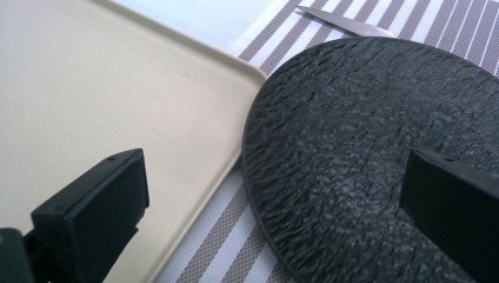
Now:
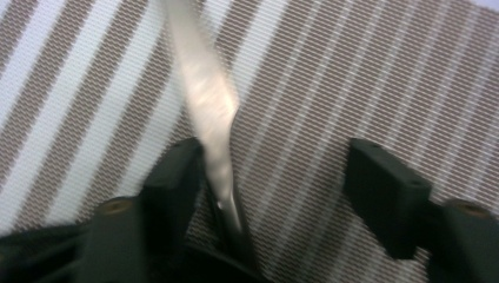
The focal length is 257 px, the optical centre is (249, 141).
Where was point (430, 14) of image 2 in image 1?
out of view
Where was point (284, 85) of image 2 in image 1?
[439, 40]
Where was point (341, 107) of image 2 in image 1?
[470, 51]
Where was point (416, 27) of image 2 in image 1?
out of view
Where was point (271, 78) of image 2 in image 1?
[432, 37]
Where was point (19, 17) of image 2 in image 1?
[318, 3]
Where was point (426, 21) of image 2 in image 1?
out of view
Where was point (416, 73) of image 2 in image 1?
out of view
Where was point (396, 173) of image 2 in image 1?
on the gripper
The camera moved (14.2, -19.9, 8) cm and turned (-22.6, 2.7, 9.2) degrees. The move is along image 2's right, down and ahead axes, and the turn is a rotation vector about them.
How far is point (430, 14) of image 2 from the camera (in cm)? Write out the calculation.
Match in image 1: out of view, so can't triangulate
Depth by eye ≈ 12.8 cm
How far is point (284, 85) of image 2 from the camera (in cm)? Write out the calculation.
Match in image 1: (439, 40)
Lens distortion: small
Without the rotation = (439, 40) rotated by (22.6, -2.7, -9.2) degrees = (445, -141)
Shift in y = -141 - 85 = -226 px
Pixels from centre = -141 - 141 = -282 px
Depth = (focal length × move down - pixels from centre × move ahead) / shift = (257 × (-19.9) - (-282) × 8) / (-226) = (-5114.3 - (-2256)) / (-226) = -2858.3 / (-226) = 12.6 cm
